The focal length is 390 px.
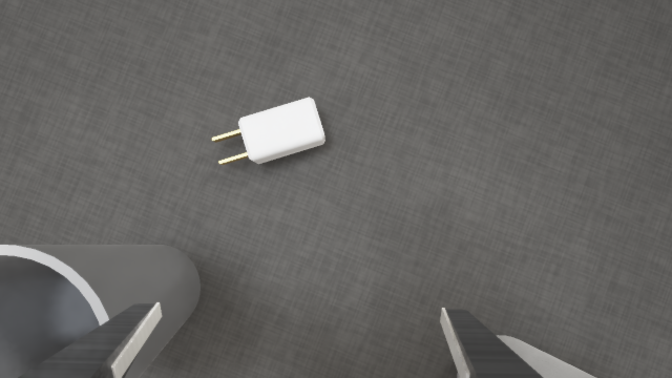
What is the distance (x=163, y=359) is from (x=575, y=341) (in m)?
0.23

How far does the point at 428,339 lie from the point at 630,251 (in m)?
0.12

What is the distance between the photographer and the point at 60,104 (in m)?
0.21

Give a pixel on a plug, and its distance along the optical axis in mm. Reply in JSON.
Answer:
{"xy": [277, 131], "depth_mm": 196}

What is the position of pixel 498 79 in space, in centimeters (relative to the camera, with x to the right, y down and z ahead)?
(9.1, -6.2, 21.9)

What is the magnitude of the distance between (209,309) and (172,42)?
149mm

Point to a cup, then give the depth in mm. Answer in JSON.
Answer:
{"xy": [105, 281], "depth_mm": 120}

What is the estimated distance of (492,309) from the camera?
21.4 centimetres

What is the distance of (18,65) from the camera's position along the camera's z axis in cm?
21.6

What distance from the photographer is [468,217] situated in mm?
216

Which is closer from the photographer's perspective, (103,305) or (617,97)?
(103,305)

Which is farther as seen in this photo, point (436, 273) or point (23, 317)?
point (436, 273)

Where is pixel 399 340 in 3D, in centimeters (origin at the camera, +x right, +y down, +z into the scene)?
(3.5, 8.3, 21.3)

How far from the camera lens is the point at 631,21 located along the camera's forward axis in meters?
0.22

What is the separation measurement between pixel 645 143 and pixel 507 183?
0.267 feet

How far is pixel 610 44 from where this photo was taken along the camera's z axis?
0.726 ft

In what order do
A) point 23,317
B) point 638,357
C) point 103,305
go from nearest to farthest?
1. point 103,305
2. point 23,317
3. point 638,357

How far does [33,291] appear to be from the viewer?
15.5cm

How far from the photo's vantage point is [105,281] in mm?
120
